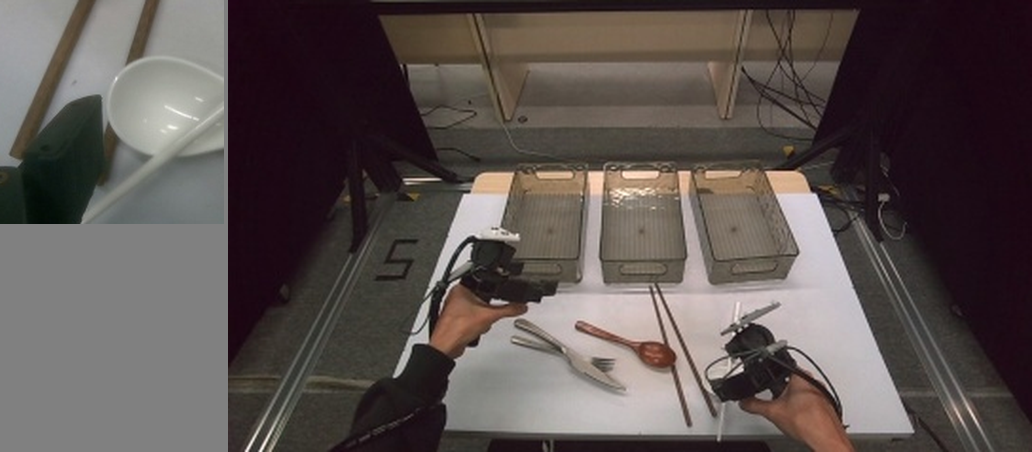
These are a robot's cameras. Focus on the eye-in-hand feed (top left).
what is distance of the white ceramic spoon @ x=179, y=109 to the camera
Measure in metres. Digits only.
0.13
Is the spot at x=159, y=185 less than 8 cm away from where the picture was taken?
no
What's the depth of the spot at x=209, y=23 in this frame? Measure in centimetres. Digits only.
14
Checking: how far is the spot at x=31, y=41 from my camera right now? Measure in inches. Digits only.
6
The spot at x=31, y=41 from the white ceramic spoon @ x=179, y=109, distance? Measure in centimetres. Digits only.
8
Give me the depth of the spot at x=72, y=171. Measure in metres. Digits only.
0.08
